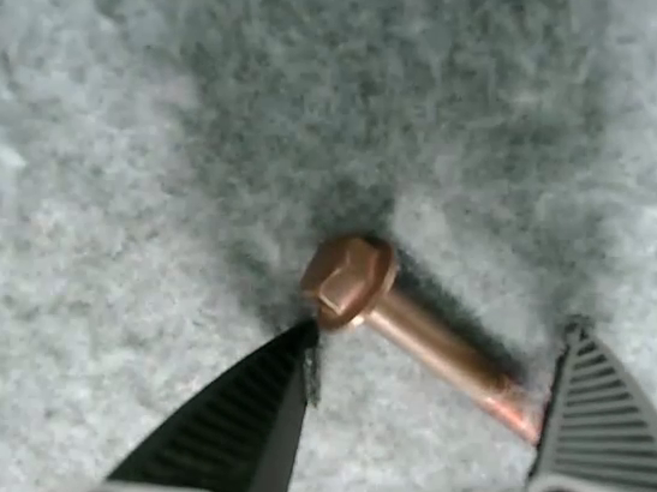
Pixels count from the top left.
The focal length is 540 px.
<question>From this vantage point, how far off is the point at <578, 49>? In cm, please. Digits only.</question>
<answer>9.7</answer>
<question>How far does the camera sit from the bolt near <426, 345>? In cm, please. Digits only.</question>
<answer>11.2</answer>
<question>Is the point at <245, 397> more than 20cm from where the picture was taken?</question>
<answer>no</answer>
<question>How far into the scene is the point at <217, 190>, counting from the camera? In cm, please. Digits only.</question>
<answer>10.6</answer>
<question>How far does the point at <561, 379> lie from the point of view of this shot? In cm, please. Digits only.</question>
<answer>10.0</answer>
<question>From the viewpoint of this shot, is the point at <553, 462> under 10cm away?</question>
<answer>yes</answer>
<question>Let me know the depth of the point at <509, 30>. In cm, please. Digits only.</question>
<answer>9.6</answer>
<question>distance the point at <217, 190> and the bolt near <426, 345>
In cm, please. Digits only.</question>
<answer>5.3</answer>
